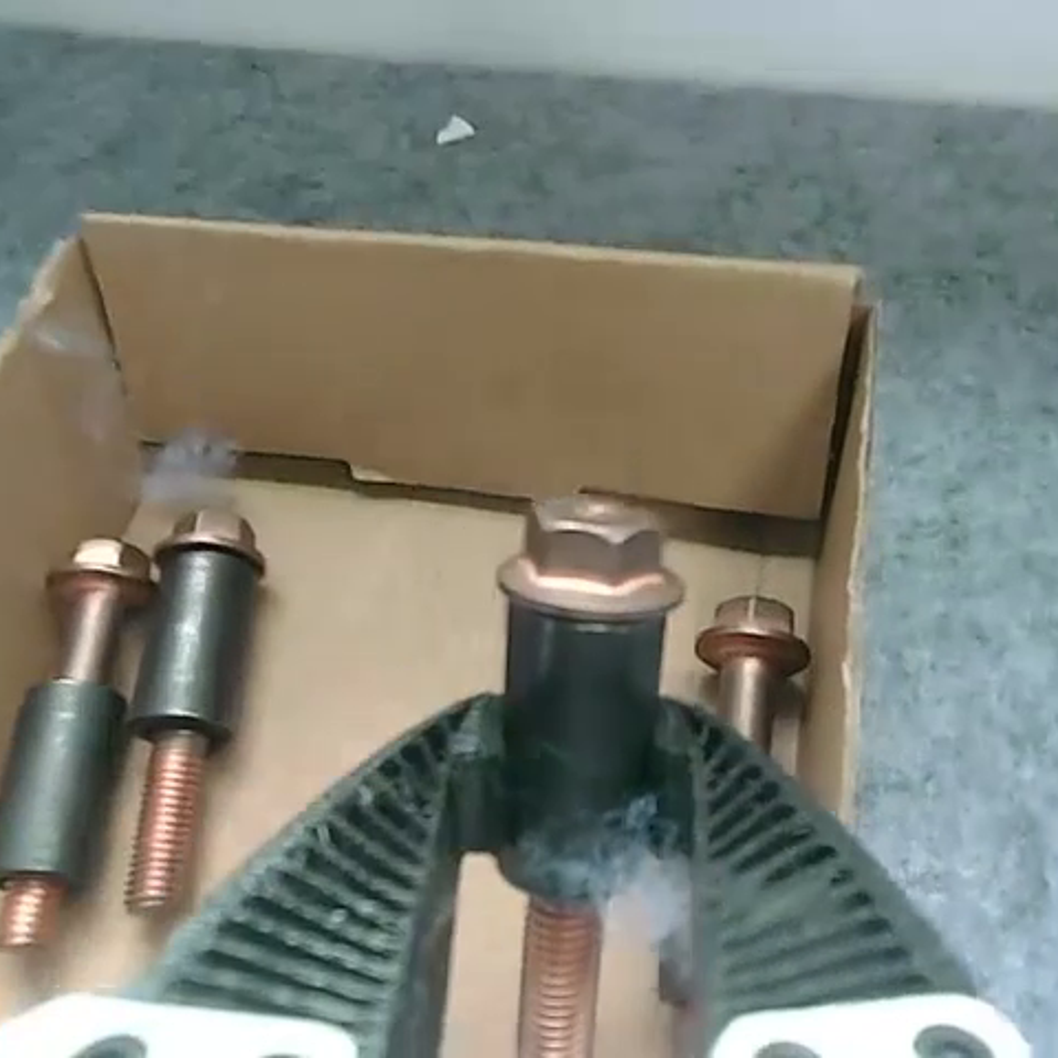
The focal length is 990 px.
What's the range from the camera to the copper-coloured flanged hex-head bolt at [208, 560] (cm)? Roughly 18.9 centimetres
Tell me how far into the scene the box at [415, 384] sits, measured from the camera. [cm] Roughly 19.6 centimetres
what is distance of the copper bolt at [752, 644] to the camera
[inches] Roughly 6.9 inches
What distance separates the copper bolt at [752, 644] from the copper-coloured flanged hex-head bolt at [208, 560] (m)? Roughly 0.103 metres
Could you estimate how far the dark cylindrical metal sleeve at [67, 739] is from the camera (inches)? Roughly 6.8 inches
